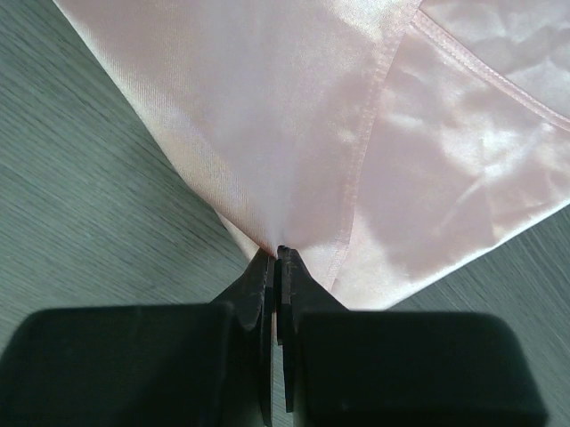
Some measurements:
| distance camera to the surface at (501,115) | 195mm |
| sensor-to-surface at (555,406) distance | 330mm |
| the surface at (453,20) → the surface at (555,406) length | 366mm |
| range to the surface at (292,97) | 157mm |
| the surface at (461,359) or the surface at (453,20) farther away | the surface at (453,20) |
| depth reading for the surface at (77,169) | 145mm |
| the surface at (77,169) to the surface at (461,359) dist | 157mm |
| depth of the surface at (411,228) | 205mm |
